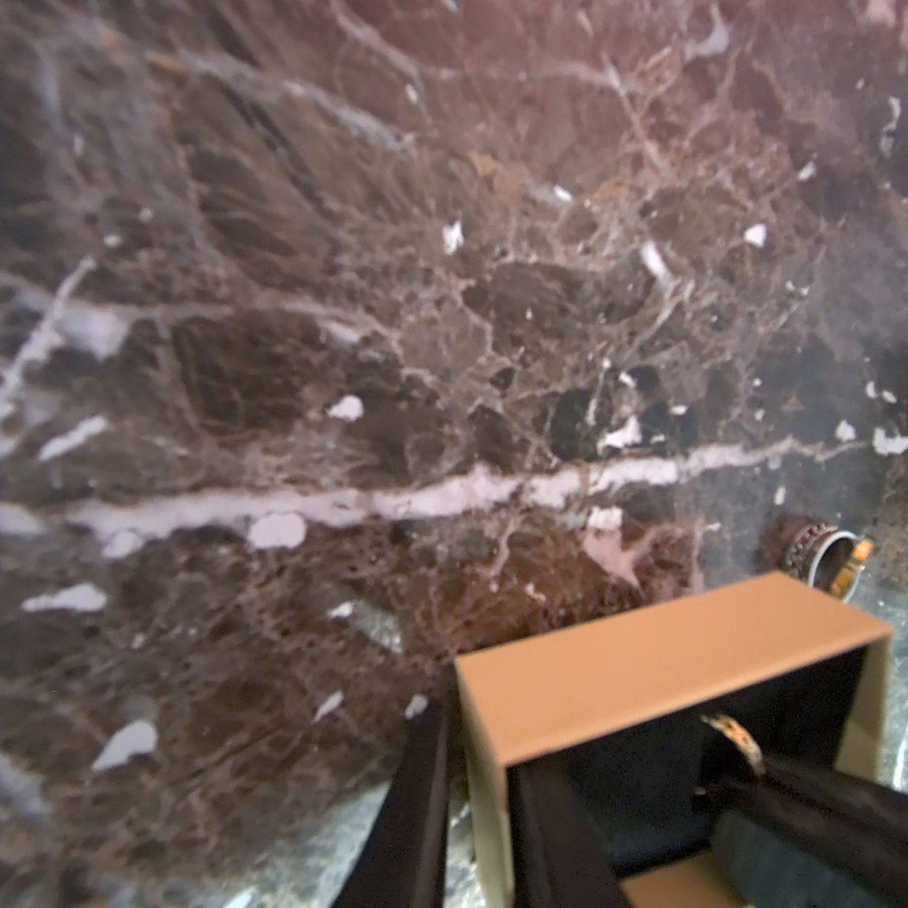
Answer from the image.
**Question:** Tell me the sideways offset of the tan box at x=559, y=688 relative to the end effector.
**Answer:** right by 0.014m

